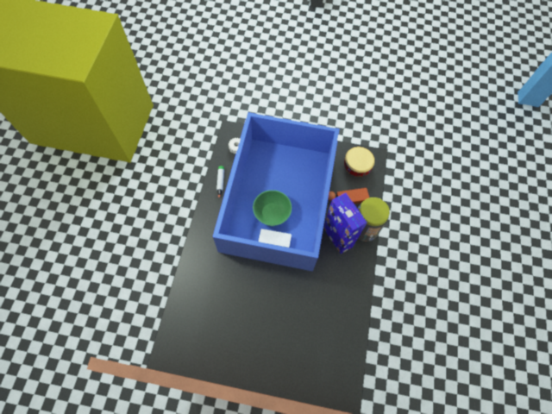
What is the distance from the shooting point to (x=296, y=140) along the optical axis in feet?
4.014

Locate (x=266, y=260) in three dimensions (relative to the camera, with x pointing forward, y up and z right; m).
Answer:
(1.098, -0.140, -0.026)

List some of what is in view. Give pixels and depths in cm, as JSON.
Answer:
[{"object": "box", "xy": [343, 222], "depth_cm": 99.6}, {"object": "jar", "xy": [373, 217], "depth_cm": 103.7}, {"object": "can", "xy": [359, 161], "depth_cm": 120.7}, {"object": "block", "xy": [275, 238], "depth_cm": 111.6}]

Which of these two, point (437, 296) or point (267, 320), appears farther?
point (437, 296)

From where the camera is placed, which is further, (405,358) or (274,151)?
(405,358)

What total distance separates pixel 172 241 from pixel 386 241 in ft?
3.406

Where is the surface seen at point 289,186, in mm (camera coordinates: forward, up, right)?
(1204, 59, 39)

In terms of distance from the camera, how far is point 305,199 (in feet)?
3.899

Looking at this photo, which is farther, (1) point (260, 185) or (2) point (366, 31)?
(2) point (366, 31)

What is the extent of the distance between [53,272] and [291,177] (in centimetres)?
134.0

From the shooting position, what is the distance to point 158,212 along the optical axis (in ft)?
6.732

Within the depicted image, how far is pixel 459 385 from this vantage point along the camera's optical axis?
1760 millimetres

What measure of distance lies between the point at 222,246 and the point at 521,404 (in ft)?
5.005

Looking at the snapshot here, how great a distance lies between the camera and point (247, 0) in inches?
105.12

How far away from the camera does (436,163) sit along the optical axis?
2204 mm

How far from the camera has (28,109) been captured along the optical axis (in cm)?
187.3

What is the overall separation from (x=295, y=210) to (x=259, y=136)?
0.254 metres

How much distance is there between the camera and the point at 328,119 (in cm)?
230.4
